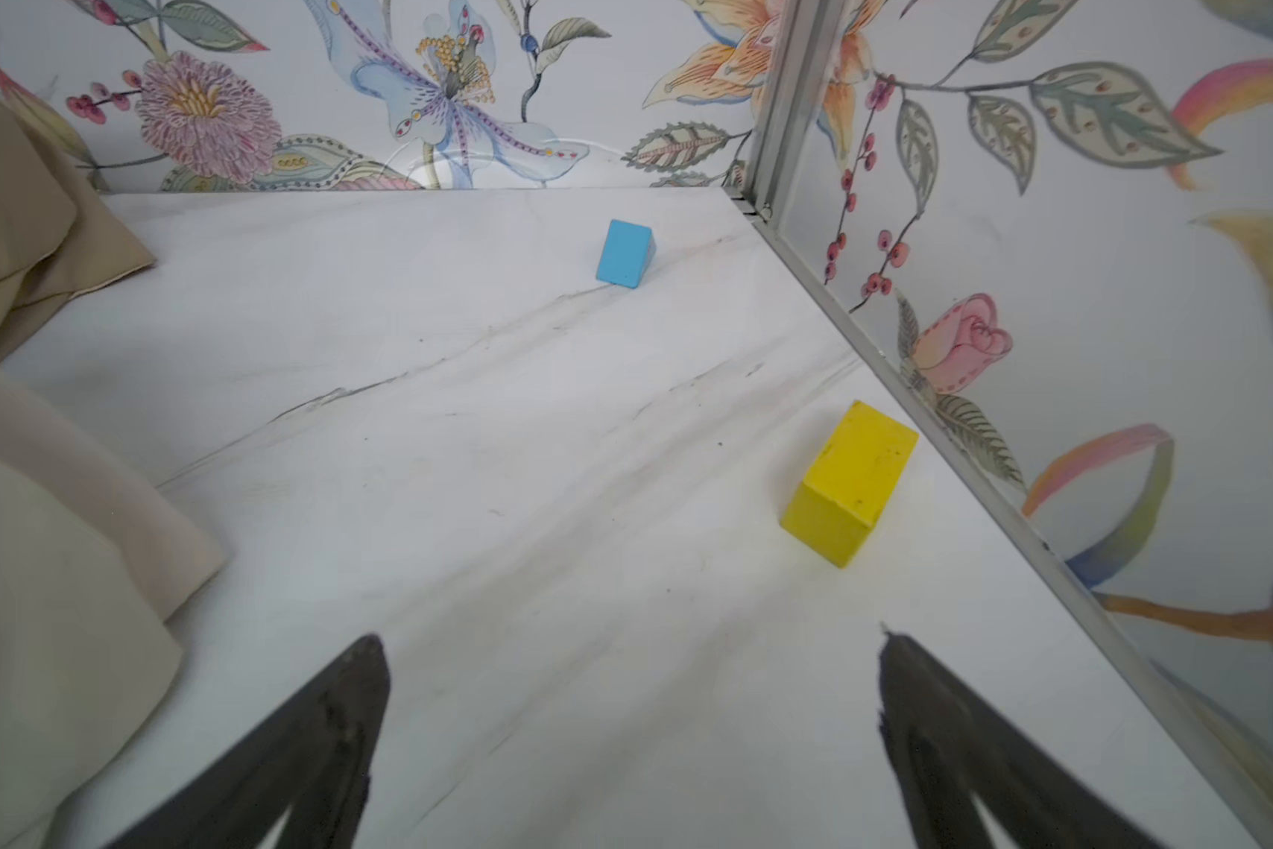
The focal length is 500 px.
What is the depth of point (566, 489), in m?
0.214
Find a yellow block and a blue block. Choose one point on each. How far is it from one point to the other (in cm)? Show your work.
Yellow block: pixel (834, 511), depth ≈ 19.1 cm
Blue block: pixel (630, 244), depth ≈ 33.2 cm
Offset across the image ≈ 15.3 cm
Depth offset = 33.2 − 19.1 = 14.1 cm
Total distance = √(offset across the image² + depth offset²) = √(15.3² + 14.1²) = 20.8 cm
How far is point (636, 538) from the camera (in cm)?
20.1
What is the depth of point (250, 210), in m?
0.348
